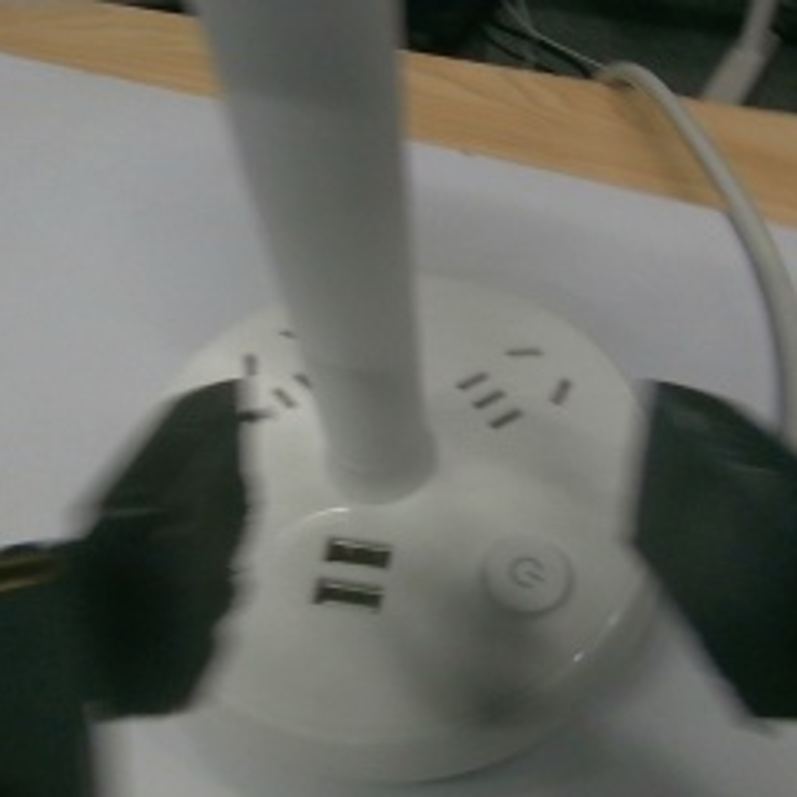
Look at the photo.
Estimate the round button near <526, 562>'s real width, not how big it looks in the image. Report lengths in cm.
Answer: The round button near <526, 562>: about 1.5 cm.
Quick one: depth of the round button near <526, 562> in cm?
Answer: The depth is 13.5 cm.
